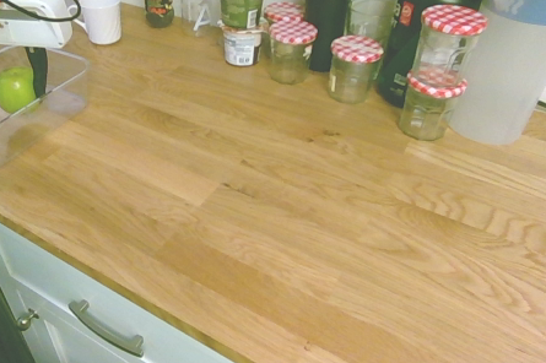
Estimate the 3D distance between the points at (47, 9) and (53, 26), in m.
0.025
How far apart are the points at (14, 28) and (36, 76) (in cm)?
7.8
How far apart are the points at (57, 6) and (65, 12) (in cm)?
2.3
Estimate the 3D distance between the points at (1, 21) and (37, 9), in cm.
6.0
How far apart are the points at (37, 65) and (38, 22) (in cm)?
7.3
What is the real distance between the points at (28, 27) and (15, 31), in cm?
2.2
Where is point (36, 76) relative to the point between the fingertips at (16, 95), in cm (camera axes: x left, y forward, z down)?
-4.5, -3.8, -2.2
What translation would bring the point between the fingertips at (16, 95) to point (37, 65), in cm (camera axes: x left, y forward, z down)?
-5.1, -5.0, -3.7
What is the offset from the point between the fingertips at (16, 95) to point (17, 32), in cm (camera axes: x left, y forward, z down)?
-3.8, -8.8, -7.5
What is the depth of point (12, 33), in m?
0.663
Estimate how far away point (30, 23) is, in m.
0.651
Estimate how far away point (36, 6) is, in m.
0.630
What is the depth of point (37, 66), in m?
0.700
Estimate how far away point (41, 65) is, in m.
0.706
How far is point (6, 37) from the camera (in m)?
0.668
